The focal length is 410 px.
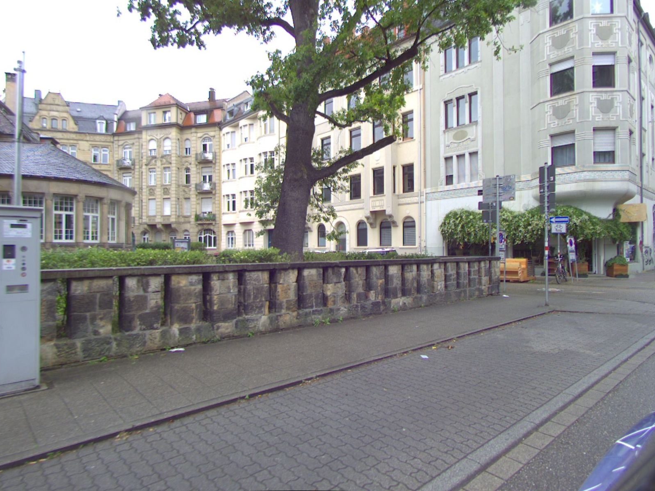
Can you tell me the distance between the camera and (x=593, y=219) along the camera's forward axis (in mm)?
20786

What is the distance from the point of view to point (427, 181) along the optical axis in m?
28.1

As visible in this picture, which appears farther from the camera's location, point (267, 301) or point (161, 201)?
point (161, 201)

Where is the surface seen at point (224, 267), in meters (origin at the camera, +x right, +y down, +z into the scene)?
(-1.53, 0.31, 5.93)

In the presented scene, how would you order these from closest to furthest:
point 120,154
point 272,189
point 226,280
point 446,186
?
point 226,280 → point 272,189 → point 446,186 → point 120,154

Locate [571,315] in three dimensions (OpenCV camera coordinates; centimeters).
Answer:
(522, 144, 909)

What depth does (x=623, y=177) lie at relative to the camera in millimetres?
20703

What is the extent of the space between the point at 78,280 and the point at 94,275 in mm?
177

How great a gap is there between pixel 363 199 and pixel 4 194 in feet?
77.9

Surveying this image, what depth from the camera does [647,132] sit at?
2730 centimetres

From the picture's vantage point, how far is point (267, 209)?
49.0ft

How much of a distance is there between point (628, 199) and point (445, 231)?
363 inches

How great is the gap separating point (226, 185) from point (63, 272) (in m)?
43.4

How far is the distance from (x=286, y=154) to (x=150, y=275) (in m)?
8.53

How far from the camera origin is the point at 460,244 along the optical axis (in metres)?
30.9

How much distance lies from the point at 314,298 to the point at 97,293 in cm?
355

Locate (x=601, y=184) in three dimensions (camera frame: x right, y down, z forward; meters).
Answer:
(13.33, -2.88, 20.71)

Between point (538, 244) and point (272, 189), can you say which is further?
point (538, 244)

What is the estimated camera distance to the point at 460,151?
26943 mm

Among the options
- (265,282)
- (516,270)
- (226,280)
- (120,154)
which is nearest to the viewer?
(226,280)

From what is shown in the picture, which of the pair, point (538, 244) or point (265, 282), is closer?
point (265, 282)

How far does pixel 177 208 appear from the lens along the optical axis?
163ft

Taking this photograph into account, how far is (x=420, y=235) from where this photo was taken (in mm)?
28346
